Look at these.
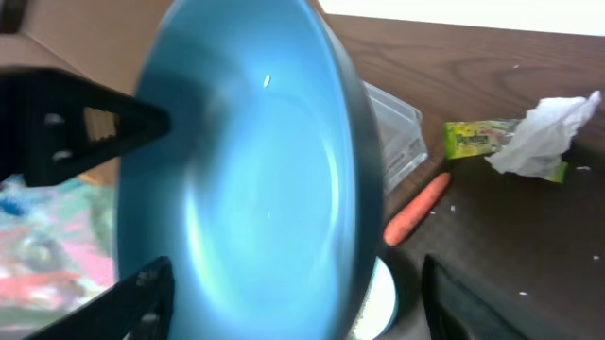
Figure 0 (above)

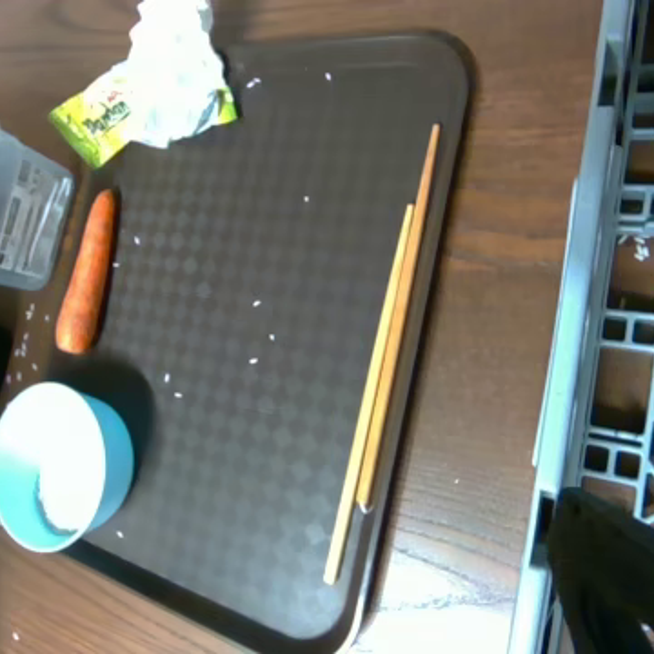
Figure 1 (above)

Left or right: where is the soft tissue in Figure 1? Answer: Left.
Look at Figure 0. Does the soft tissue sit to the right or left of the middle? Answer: Right.
